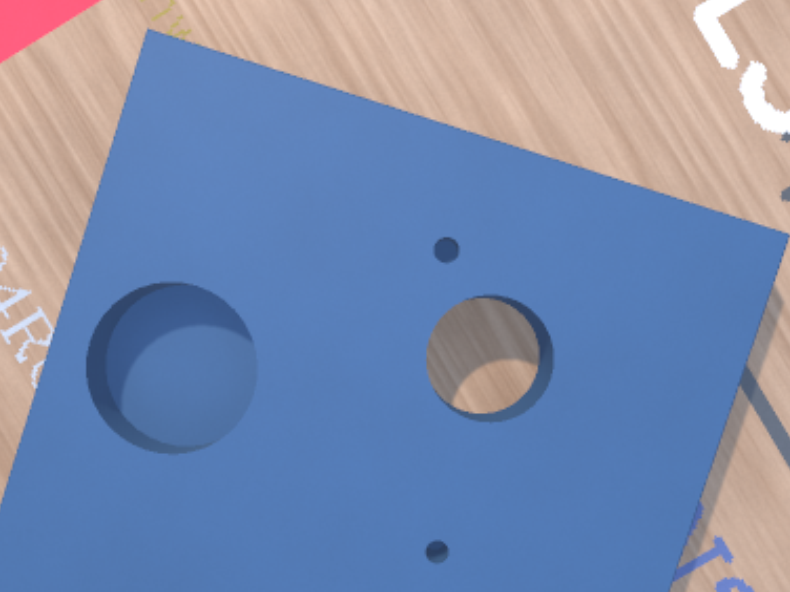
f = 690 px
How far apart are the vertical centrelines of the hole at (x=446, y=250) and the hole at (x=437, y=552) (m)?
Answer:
~0.06 meters
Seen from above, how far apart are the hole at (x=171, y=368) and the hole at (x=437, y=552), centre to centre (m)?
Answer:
~0.07 meters
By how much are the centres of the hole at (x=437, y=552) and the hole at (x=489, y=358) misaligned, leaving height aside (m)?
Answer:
~0.04 meters
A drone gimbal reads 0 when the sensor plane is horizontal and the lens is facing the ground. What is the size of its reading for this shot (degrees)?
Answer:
~3°
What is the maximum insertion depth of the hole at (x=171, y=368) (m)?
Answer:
~0.01 meters
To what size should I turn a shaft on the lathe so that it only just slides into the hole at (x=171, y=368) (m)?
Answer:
~0.04 meters
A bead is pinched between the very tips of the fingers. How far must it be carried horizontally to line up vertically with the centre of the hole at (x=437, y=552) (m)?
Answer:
~0.02 meters
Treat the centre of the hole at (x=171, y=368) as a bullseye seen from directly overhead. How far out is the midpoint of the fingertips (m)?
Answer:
~0.06 meters
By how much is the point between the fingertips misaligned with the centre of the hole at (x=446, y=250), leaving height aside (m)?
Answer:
~0.08 meters
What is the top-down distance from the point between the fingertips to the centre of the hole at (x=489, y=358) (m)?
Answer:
~0.06 meters
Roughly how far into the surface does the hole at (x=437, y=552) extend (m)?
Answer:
~0.01 meters
